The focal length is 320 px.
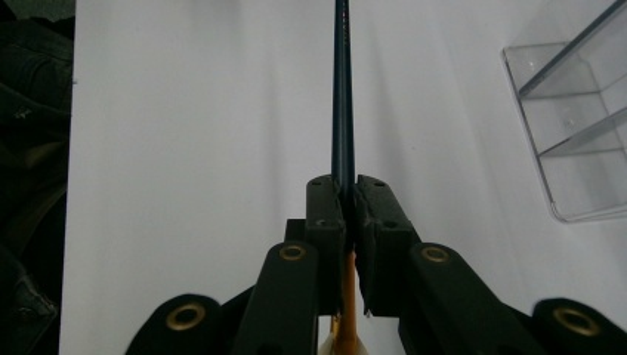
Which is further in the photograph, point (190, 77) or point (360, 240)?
point (190, 77)

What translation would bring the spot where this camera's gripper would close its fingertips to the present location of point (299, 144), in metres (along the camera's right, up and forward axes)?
(-0.018, 0.028, 0.096)

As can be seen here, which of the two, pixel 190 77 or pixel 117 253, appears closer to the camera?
pixel 117 253

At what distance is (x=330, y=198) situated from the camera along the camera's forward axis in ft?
0.28

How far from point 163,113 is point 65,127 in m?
0.18

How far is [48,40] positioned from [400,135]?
36.7 cm

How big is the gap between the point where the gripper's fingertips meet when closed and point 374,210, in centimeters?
3.4

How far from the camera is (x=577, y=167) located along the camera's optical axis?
200 millimetres

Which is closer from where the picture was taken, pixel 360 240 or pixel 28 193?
pixel 360 240

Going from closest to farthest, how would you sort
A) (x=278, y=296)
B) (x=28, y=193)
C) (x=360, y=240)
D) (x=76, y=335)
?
(x=278, y=296)
(x=360, y=240)
(x=76, y=335)
(x=28, y=193)

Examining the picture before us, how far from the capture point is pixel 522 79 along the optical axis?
21.8 cm

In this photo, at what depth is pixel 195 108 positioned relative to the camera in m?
0.22

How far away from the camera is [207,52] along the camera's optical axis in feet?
0.76

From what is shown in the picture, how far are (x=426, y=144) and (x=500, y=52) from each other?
0.306ft

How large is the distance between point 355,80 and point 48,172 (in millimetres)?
305

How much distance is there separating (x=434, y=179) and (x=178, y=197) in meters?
0.16

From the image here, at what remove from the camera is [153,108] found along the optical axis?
21.8 centimetres

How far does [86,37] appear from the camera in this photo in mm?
237

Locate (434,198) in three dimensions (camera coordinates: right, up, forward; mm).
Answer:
(74, -13, 196)

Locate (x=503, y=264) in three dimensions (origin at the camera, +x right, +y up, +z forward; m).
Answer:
(0.110, -0.050, 0.185)

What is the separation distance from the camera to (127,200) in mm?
198

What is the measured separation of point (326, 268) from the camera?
2.93 inches

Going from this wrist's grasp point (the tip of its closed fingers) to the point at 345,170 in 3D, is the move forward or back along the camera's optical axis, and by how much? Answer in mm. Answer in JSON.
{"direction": "back", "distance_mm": 20}

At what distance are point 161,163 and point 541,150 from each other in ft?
0.79

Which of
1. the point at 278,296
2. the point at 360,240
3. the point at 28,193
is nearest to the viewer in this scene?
the point at 278,296

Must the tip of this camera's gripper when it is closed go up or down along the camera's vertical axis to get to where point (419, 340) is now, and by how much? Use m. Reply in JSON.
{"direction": "down", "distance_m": 0.026}

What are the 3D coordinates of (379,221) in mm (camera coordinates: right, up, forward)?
(15, -10, 75)
